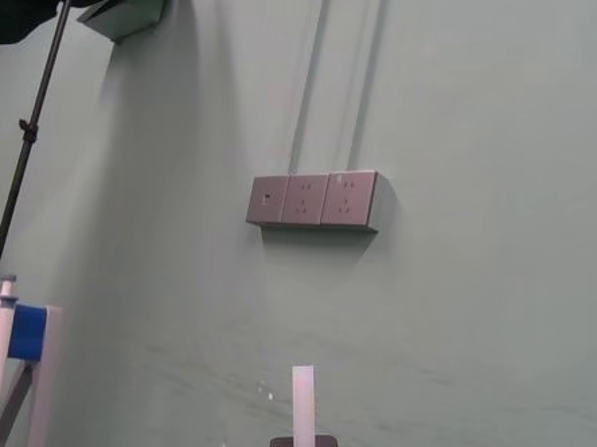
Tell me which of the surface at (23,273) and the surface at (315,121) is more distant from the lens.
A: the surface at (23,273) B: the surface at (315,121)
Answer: A
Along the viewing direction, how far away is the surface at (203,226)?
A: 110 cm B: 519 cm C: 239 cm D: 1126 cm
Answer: A
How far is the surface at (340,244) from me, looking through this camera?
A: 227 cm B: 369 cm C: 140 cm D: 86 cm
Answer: D
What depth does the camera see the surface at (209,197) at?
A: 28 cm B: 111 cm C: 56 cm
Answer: B
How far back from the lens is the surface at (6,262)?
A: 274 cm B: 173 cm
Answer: B
